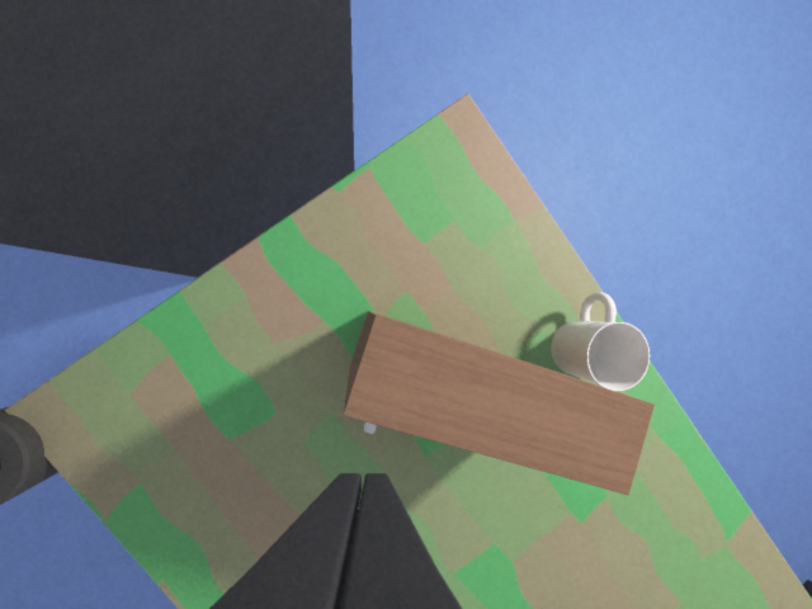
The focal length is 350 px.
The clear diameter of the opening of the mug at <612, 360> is 2.7 in.
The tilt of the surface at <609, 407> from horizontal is 0°.
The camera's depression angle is 82°.
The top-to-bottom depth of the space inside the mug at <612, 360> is 2.7 in.
